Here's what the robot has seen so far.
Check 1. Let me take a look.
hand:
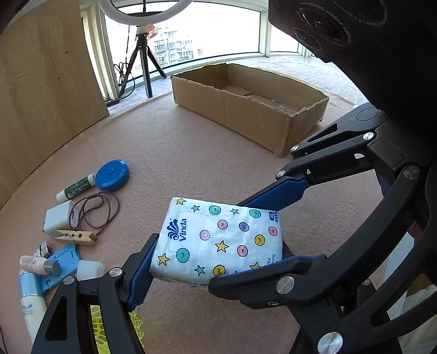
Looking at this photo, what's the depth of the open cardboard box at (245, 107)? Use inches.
8.7 inches

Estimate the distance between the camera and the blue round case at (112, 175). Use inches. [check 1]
7.6 inches

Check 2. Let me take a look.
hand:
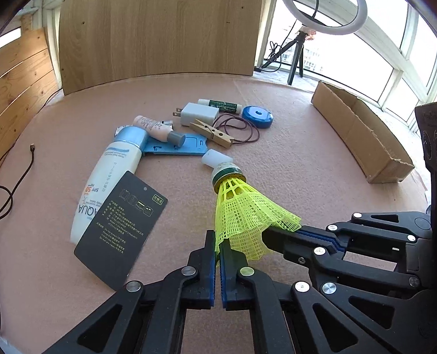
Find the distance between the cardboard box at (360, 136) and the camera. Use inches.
9.2 inches

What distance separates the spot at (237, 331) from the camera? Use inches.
3.8 inches

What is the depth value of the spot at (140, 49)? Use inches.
13.0 inches

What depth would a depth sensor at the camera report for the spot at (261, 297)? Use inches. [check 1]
2.4 inches

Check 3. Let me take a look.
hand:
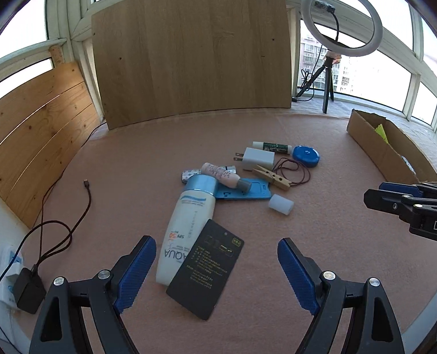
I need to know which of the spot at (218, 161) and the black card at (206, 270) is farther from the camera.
the spot at (218, 161)

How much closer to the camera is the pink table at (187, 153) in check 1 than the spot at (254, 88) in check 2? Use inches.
5.5 inches

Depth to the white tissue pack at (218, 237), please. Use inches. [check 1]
3.8 inches

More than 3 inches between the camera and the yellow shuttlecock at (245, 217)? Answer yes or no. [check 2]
yes

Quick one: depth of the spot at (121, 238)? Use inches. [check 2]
5.0 inches

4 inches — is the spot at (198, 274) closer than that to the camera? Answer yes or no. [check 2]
yes

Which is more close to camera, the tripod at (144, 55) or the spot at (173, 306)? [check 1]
the spot at (173, 306)

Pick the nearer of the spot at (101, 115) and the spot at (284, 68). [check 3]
the spot at (284, 68)

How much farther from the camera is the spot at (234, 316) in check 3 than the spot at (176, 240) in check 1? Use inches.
1.5 inches

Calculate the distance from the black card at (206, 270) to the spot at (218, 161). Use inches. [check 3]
7.2 inches

